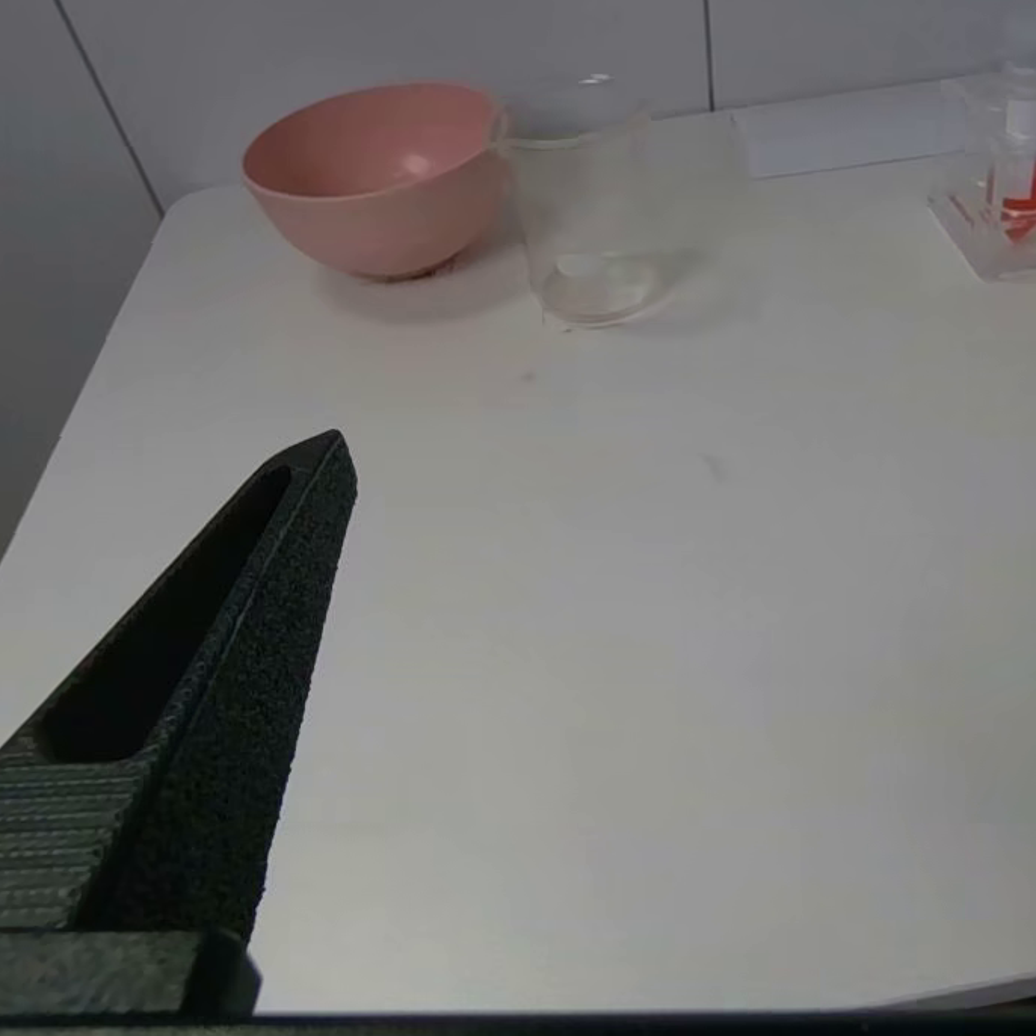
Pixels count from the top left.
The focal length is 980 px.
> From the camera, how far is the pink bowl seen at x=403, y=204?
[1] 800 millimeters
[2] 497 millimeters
[2] 497 millimeters
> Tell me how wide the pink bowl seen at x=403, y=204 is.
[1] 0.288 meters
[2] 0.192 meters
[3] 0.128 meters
[3] 0.128 meters
